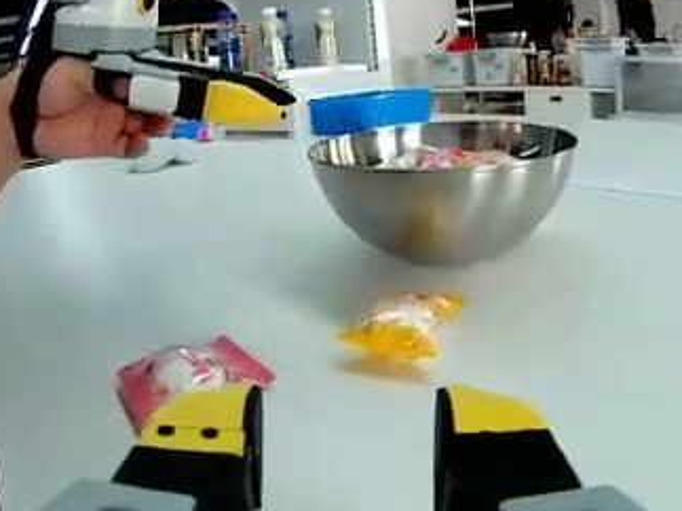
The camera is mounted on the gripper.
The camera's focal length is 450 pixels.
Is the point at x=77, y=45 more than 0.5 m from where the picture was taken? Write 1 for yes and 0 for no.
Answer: 0
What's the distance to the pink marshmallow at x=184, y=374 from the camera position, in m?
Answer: approximately 0.201 m
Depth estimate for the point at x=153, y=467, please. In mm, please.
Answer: approximately 72 mm
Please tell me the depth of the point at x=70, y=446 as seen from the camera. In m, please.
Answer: approximately 0.172 m
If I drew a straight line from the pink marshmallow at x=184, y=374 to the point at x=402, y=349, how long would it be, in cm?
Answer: approximately 10.6 cm
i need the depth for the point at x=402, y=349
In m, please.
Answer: approximately 0.218 m
